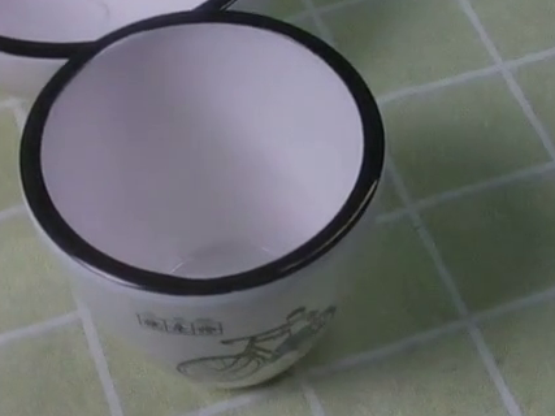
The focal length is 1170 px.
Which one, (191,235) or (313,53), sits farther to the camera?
(191,235)

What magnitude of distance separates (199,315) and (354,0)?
0.560 feet

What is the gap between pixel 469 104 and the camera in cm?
35.3

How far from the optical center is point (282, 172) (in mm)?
286

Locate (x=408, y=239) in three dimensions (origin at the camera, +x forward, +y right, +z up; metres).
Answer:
(0.326, 0.037, -0.009)

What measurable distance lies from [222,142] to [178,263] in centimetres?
3.3

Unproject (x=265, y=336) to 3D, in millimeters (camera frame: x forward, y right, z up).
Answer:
(251, -3, -27)

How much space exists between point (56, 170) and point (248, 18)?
55mm

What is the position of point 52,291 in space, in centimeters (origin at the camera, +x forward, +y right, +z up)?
(32.2, -6.0, -2.3)

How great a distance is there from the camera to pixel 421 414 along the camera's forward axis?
0.29m

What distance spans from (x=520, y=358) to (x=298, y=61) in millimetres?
99

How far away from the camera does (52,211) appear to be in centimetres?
24.6

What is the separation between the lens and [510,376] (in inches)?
11.79

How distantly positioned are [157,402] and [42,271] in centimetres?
5.3

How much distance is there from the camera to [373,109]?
254mm

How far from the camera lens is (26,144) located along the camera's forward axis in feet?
0.84

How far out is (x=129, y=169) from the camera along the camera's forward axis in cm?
27.8

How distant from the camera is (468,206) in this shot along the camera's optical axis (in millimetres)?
331
